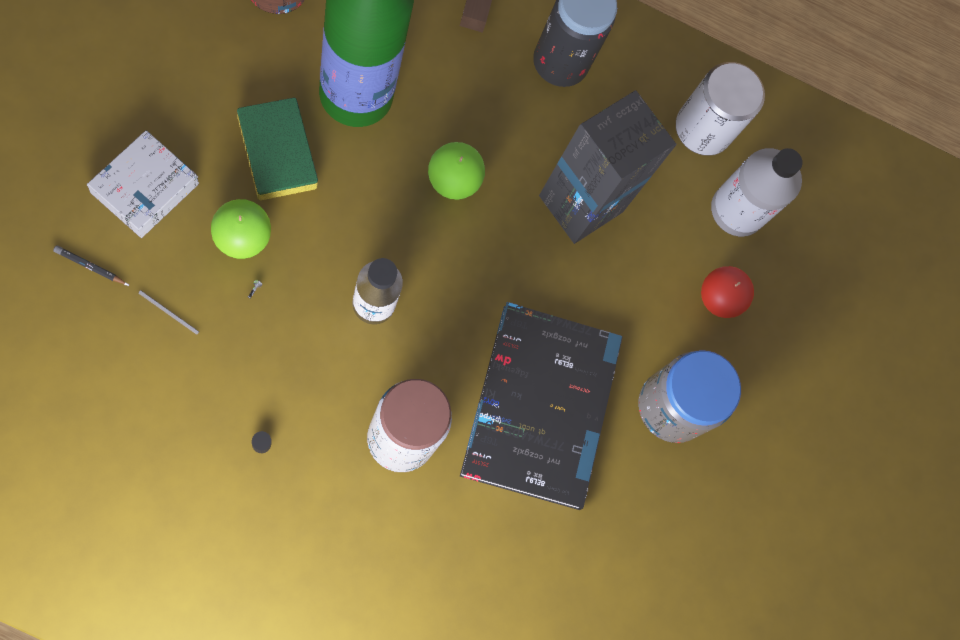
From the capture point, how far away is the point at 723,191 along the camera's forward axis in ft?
4.726

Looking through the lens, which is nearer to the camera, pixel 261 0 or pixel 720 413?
pixel 720 413

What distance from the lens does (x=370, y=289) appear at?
4.197 ft

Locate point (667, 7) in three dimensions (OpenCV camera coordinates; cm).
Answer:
(37.8, -62.9, 245.5)

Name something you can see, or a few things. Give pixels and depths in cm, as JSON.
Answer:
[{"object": "sponge", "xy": [277, 148], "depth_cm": 138.3}, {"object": "can", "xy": [720, 108], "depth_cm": 139.1}]

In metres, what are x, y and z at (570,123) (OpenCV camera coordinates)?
(0.110, -0.238, 1.478)

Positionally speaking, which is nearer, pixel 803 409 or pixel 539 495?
pixel 539 495

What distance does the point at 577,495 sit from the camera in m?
1.341

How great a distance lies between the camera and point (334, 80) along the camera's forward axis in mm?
1339

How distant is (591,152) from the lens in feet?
4.146

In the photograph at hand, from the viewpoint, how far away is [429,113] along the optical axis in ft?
4.762

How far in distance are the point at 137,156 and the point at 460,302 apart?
0.394 m

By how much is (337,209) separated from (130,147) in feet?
0.781

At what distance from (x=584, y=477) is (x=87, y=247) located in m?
0.604

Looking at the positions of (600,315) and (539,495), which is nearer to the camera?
(539,495)

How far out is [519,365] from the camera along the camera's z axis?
136.9 cm

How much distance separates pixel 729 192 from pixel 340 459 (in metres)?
0.542

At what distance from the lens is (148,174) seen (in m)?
1.346
